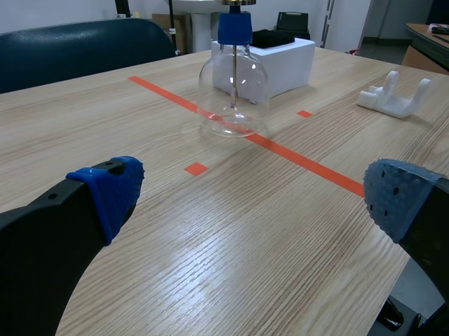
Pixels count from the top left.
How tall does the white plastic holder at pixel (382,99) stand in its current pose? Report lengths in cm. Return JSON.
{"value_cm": 4.9}
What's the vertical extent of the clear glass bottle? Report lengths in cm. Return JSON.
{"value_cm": 10.3}
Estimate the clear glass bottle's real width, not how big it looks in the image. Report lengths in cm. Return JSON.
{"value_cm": 8.7}
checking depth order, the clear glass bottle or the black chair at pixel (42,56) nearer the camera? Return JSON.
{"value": "clear glass bottle"}
